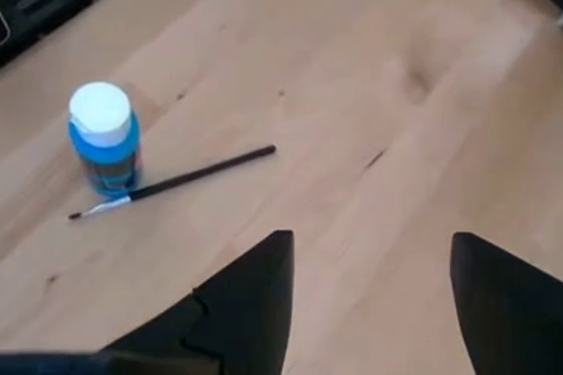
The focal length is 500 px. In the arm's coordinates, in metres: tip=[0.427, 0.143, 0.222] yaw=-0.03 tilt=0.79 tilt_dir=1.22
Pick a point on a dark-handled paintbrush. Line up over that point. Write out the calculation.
Dark-handled paintbrush: at (176, 183)
Going straight down, the gripper lands at: (236, 328)
Error right in the image ~ -0.048 m
Error up in the image ~ 0.092 m
Image right, in the arm's axes = (cos(yaw), sin(yaw)) = (cos(-0.03), sin(-0.03)) = (1.000, -0.030)
Image up, in the arm's axes = (-sin(yaw), cos(yaw)) = (0.030, 1.000)
Move = error right * image right + error up * image up = -0.048 * (1.000, -0.030) + 0.092 * (0.030, 1.000) = (-0.045, 0.093) m
Goal = tip + move = (0.427, 0.143) + (-0.045, 0.093) = (0.382, 0.236) m
Distance to move = sqrt((-0.045)**2 + 0.093**2) = 0.103 m
Already lined up (within 0.02 m)? 0.103 >= 0.02, so no
